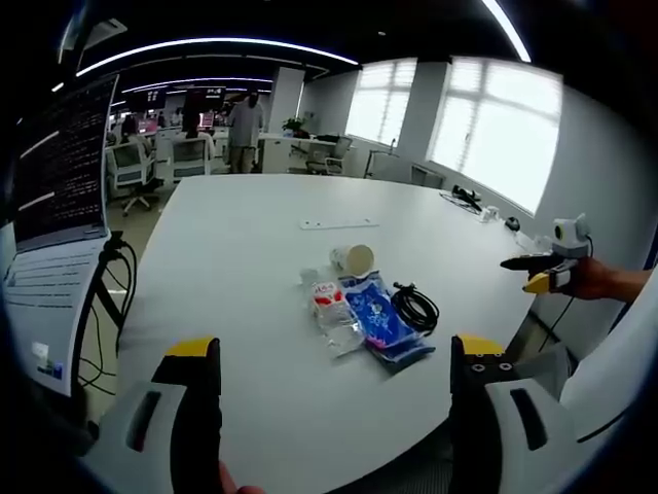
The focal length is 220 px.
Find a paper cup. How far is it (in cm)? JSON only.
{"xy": [351, 259], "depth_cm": 42.4}
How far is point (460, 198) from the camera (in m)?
1.643
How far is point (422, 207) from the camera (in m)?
1.091
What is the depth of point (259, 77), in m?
4.659
